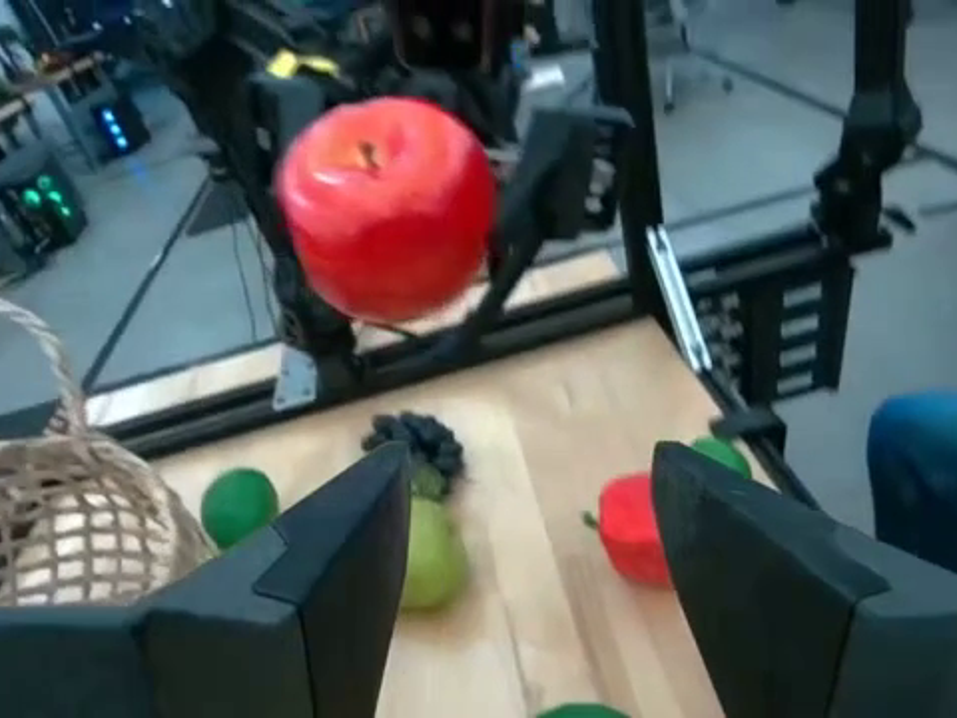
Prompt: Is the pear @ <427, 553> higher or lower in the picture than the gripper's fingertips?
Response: Lower.

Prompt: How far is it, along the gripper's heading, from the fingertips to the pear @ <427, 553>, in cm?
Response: 30.1 cm.

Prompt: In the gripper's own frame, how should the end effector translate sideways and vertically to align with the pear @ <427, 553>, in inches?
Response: Left 1.9 in, down 9.3 in.

